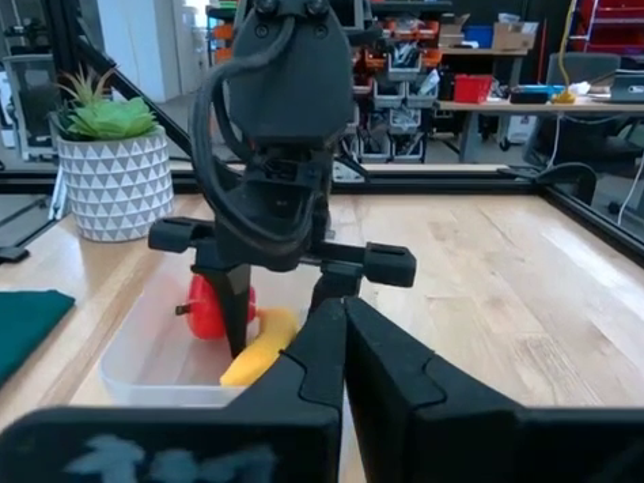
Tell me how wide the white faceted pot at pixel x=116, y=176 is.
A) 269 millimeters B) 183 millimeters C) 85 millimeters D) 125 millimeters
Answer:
D)
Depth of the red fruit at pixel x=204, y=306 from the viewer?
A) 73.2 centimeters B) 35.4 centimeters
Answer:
B)
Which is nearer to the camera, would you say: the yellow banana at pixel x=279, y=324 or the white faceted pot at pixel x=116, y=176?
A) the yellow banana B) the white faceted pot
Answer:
A)
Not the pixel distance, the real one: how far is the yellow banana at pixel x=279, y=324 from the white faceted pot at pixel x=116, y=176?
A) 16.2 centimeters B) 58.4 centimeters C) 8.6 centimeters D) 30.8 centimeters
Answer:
D)
